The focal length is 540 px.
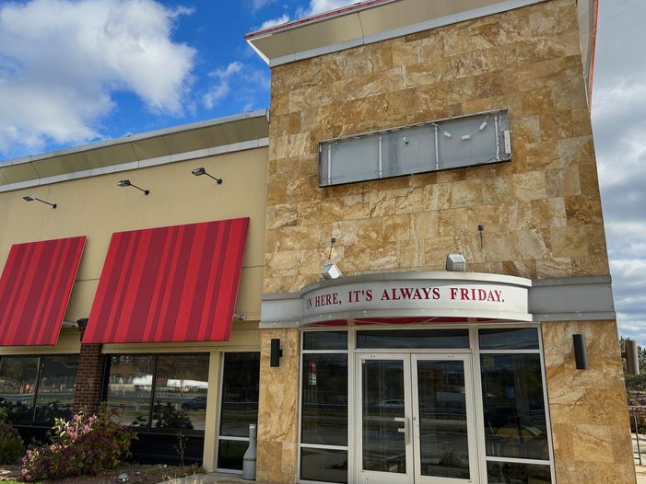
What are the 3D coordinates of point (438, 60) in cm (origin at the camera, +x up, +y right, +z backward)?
(388, 245, -1147)

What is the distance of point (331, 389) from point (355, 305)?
2.33 metres

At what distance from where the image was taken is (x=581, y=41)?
1174 centimetres

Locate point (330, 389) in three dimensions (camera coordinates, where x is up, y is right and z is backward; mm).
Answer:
(-3000, 146, -10949)

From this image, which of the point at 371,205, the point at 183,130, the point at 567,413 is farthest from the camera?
the point at 183,130

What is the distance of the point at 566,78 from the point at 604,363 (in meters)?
5.31

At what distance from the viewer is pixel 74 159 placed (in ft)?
51.8

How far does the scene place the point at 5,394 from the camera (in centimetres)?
1521

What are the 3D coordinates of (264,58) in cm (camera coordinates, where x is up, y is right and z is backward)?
(460, -148, -1334)

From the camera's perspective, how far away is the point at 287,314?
11529 mm

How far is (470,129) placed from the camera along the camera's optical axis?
430 inches

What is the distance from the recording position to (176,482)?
10.5m

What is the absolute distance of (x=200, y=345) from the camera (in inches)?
511

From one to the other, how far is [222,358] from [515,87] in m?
8.82

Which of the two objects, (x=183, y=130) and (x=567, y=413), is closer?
(x=567, y=413)

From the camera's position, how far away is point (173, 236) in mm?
13636

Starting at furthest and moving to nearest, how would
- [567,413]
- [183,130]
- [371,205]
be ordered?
[183,130] > [371,205] > [567,413]

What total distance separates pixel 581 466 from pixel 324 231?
20.8ft

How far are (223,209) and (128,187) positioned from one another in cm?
340

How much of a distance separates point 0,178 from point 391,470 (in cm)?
1493

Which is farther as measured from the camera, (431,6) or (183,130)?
(183,130)

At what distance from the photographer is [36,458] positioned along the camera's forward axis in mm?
11195

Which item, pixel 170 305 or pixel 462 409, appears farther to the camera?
pixel 170 305
